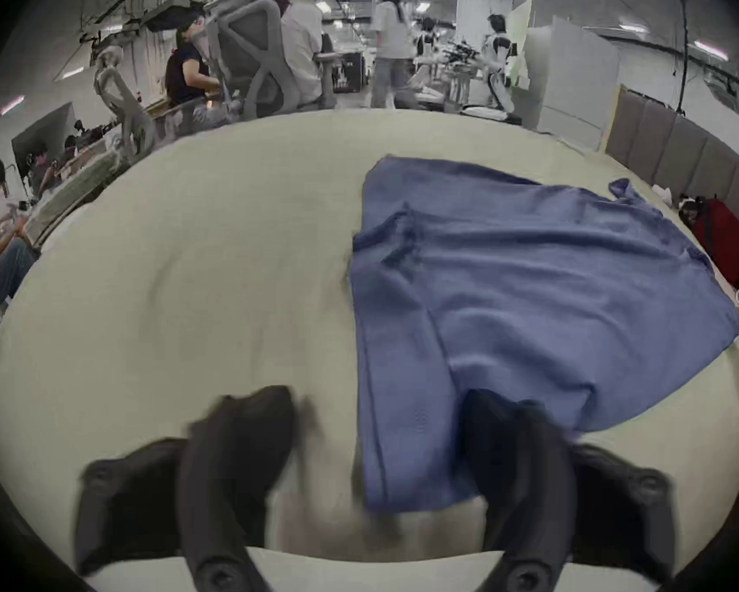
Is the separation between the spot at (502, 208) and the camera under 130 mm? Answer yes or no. No.
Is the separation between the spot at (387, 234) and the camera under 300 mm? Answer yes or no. Yes.
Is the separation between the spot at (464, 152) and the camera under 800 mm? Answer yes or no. Yes.
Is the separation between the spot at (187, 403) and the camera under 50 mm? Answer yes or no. No.
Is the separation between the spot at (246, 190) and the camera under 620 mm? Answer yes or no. Yes.
